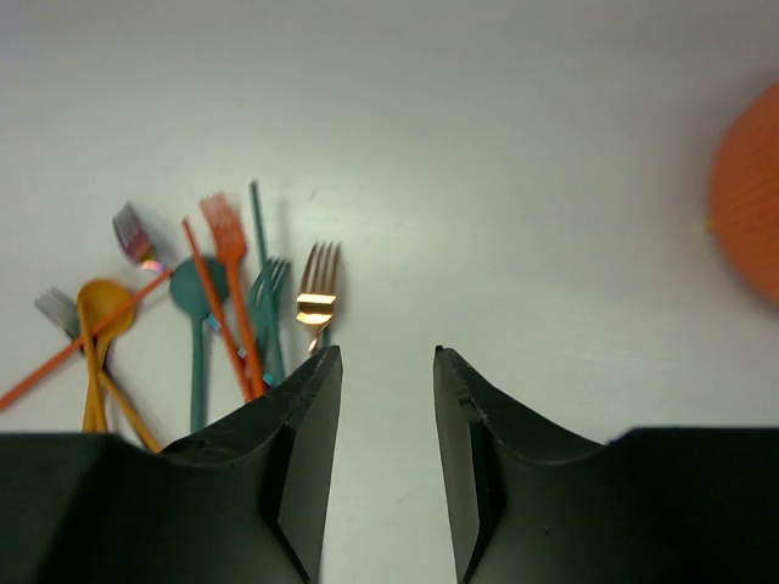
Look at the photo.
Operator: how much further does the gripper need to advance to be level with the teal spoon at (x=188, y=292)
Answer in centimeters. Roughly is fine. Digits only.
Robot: 13
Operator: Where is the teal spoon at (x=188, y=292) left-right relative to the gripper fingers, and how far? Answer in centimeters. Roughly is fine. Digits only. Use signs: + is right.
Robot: -14
